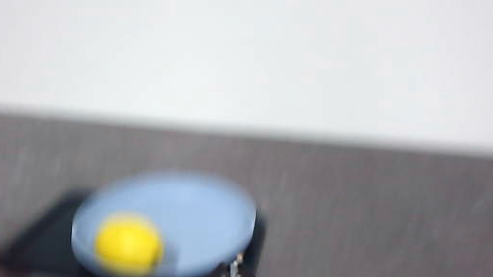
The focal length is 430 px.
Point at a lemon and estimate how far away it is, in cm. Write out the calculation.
Position in the image: (129, 243)
Edges: (94, 246), (162, 246)
Size in pixels = 162 − 94 = 68 px
Actual size ≈ 6.5 cm
Distance = focal length × actual size / size in pixels = 430 × 6.5 / 68 = 41.1 cm
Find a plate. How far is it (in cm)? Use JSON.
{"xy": [196, 213], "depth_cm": 52.3}
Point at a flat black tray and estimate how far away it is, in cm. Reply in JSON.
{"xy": [36, 243], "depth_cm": 48.0}
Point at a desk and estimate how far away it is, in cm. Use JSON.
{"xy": [396, 250], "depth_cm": 48.9}
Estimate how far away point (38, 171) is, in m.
0.64
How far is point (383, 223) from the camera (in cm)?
53.6
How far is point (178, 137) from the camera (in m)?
0.77
